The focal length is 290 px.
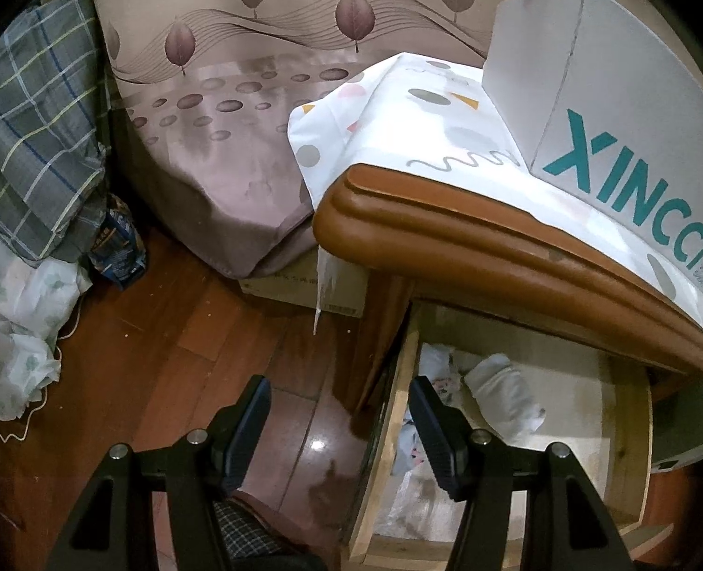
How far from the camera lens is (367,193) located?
4.07 inches

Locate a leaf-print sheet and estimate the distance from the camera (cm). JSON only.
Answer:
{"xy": [232, 135], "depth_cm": 41.2}

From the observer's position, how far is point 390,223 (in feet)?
0.344

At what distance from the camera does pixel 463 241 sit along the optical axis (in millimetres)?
101

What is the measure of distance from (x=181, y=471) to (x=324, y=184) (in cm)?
37.0

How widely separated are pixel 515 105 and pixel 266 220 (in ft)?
1.284

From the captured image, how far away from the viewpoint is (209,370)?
53.3cm

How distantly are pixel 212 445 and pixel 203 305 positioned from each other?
0.636m

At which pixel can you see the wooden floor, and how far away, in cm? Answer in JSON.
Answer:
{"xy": [157, 354], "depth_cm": 53.8}

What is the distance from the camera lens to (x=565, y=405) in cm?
26.5

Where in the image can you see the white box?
[614,89]

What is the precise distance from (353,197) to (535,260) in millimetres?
77

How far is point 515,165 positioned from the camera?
0.408ft

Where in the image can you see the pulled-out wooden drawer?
(628, 438)

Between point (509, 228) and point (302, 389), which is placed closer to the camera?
point (509, 228)

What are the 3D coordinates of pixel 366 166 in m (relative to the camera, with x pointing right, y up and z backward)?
(0.007, 0.049, -0.109)

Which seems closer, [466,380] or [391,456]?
[391,456]

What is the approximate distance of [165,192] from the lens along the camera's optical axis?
0.527m

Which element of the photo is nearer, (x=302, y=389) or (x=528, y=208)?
(x=528, y=208)

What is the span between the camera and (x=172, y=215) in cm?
59.1

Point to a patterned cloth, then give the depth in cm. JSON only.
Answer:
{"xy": [418, 107], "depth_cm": 15.5}

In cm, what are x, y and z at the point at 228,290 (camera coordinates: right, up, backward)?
(-29.5, -1.1, -64.7)
